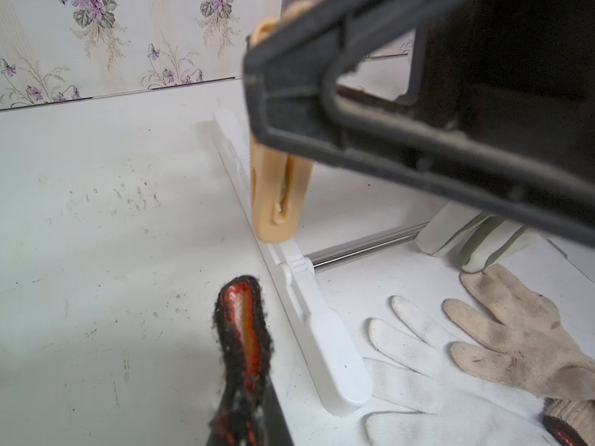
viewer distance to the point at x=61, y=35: 412mm
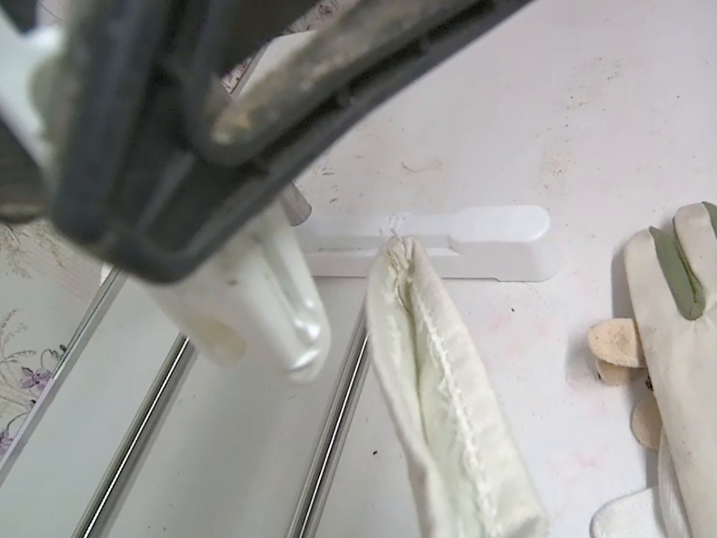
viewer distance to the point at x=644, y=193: 378mm
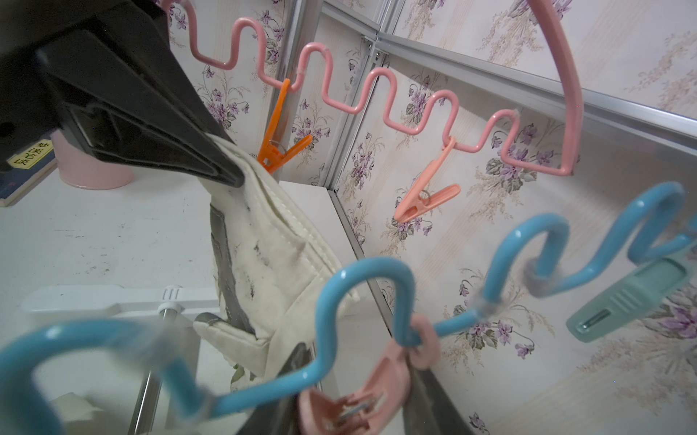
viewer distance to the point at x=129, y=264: 342mm
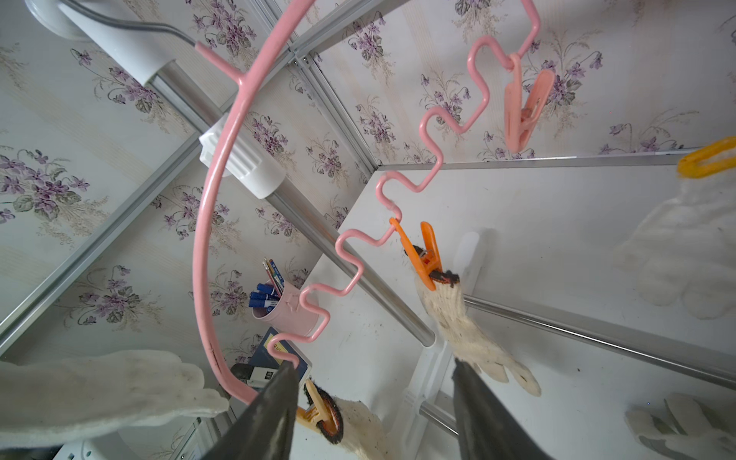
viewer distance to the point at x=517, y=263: 435mm
